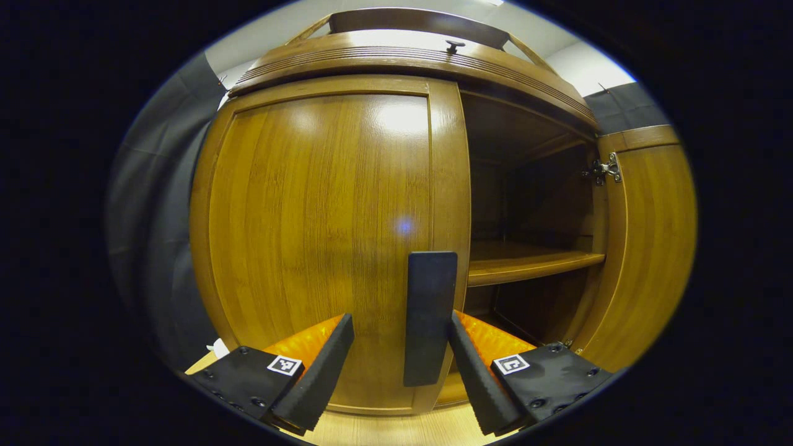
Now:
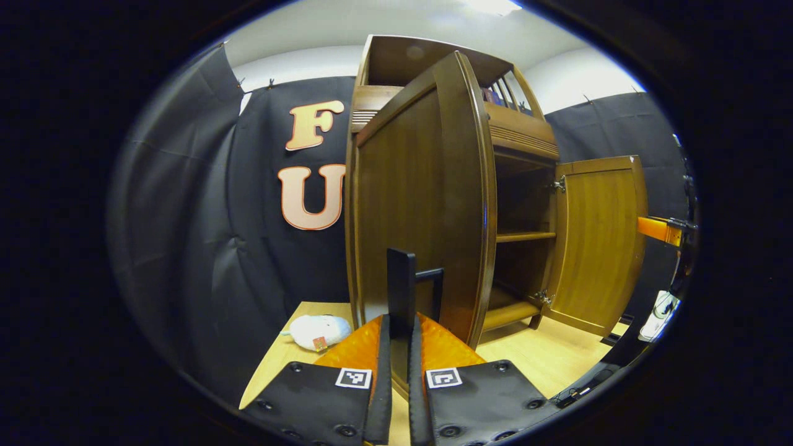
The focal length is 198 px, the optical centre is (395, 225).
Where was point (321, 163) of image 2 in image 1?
hidden
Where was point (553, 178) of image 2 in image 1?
[596, 158]
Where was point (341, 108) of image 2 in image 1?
hidden
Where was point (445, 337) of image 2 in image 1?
on the gripper
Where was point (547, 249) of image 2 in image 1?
[586, 281]
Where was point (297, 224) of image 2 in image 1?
hidden
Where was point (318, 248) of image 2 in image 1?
hidden
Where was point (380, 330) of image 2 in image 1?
on the gripper
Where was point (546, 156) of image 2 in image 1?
[582, 118]
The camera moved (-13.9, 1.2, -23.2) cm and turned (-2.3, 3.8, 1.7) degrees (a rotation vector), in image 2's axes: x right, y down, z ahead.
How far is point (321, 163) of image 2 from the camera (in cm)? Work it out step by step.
Same point in image 1: hidden, so can't triangulate
Estimated depth ≈ 79.0 cm
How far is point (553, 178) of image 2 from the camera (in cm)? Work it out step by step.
Same point in image 1: (596, 158)
Lens distortion: too large to triangulate
Estimated depth ≈ 42.1 cm
